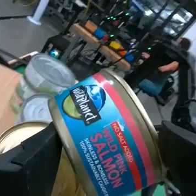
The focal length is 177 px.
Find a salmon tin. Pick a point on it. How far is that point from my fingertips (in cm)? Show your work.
Where the fingertips would meet: at (110, 130), depth: about 11.0 cm
Salmon tin: at (103, 130), depth: about 8.8 cm
Ahead = object depth - fingertip depth = 8.8 - 11.0 = -2.2 cm
Right of the fingertips: about -0.5 cm
Down from the fingertips: about -0.3 cm
Total distance = sqrt(ahead^2 + right^2 + down^2) = sqrt((-2.2)^2 + (-0.5)^2 + (-0.3)^2) = 2.3 cm
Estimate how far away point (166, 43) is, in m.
0.53
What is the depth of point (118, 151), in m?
0.09
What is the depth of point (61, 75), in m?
0.31
